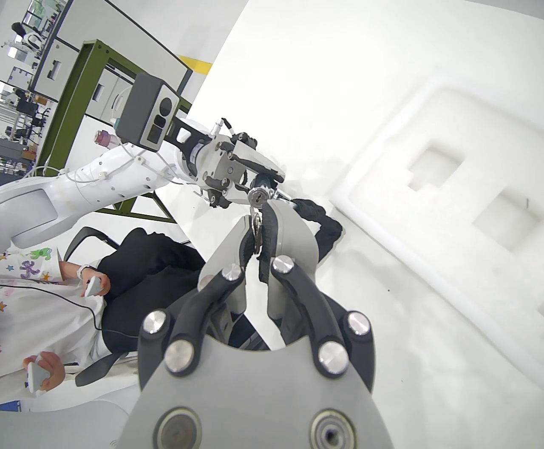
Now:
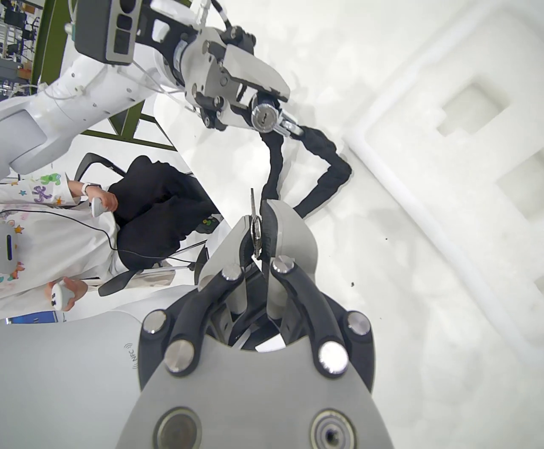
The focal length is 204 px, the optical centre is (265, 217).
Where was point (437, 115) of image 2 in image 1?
[405, 175]
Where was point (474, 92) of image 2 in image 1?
[432, 153]
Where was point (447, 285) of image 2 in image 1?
[458, 330]
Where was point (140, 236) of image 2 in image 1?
[128, 312]
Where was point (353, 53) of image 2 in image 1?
[328, 135]
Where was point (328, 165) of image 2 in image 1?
[319, 225]
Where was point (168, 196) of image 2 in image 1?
[162, 267]
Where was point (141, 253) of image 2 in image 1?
[127, 332]
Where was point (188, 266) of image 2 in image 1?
hidden
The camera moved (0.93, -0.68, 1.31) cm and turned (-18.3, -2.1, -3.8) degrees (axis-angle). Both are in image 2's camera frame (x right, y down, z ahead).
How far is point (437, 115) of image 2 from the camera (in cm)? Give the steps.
Match in image 1: (405, 175)
Lens distortion: too large to triangulate
Depth by eye ≈ 18.8 cm
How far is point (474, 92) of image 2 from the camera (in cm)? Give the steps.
Match in image 1: (432, 153)
Lens distortion: too large to triangulate
Depth by eye ≈ 16.9 cm
